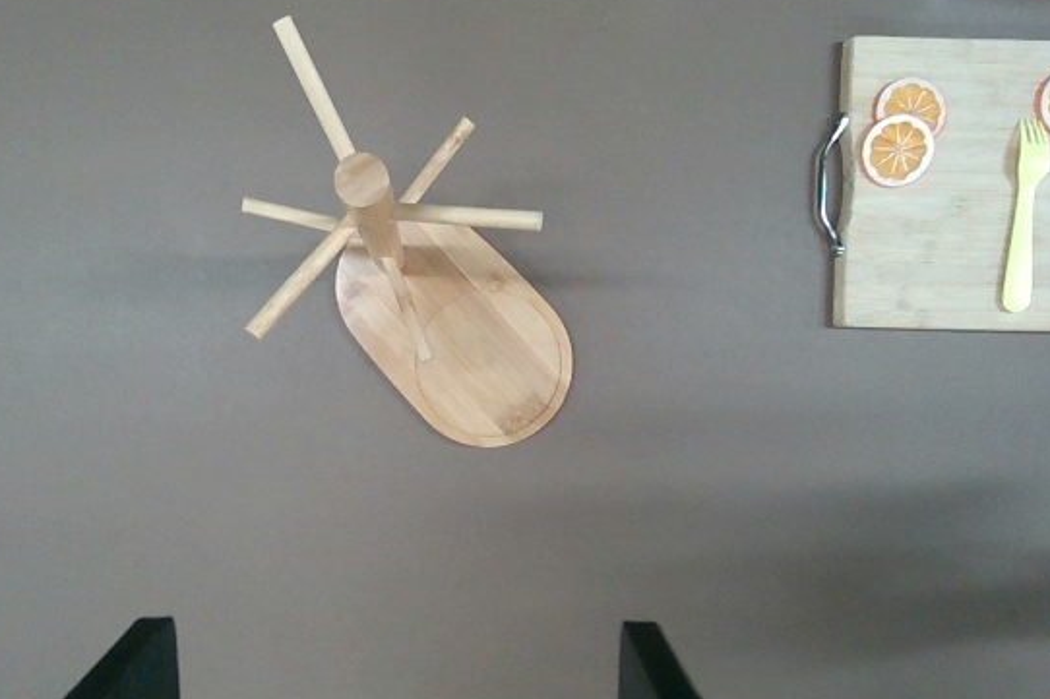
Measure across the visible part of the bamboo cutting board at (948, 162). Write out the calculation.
Physical size ≈ 23.6 cm
Edges: (946, 329), (951, 40)
Size in pixels = √((951 - 946)² + (329 - 40)²) = 289 px
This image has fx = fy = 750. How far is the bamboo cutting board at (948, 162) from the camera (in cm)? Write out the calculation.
Distance = focal length · physical size / size in pixels = 750 · 23.6 / 289 = 61.2 cm
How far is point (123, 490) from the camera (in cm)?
61.8
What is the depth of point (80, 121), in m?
0.604
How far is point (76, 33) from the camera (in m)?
0.601
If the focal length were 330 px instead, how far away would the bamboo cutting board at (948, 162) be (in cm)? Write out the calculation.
Distance = focal length · physical size / size in pixels = 330 · 23.6 / 289 = 26.9 cm
